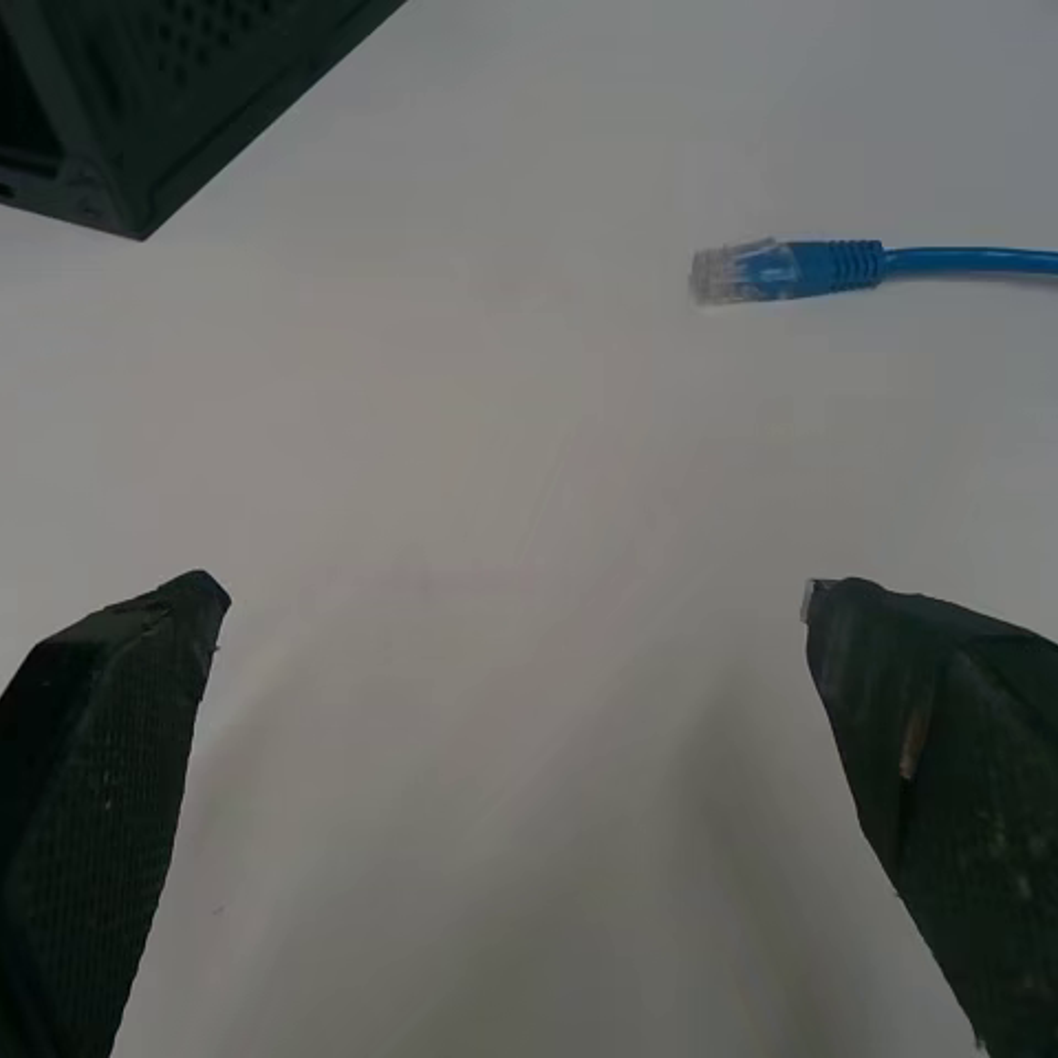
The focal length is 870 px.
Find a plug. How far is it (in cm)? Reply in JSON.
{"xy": [754, 270], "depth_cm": 20.0}
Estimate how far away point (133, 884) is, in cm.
7.5
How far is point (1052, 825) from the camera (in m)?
0.06
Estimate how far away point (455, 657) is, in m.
0.15
